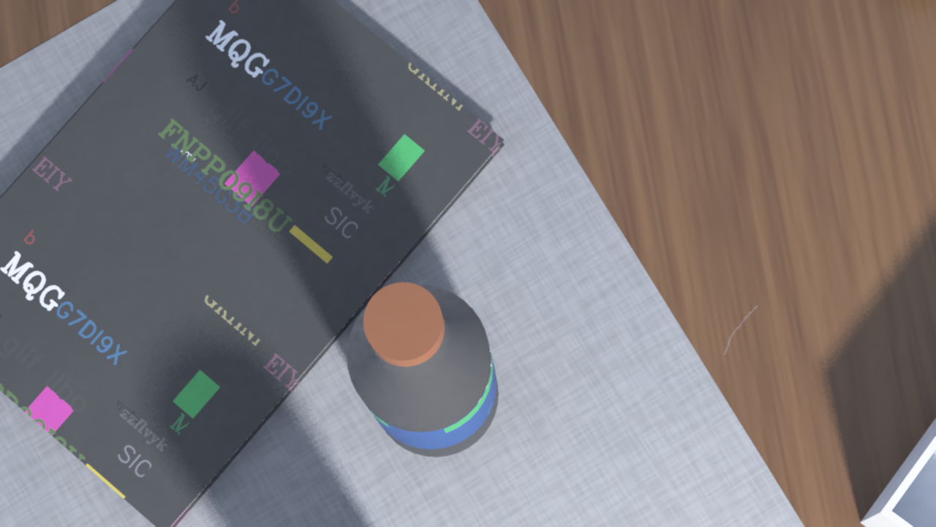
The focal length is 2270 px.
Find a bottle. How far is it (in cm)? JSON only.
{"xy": [424, 368], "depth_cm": 89.1}
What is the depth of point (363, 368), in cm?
93.2
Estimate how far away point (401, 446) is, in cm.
108.0
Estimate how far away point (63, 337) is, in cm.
108.8
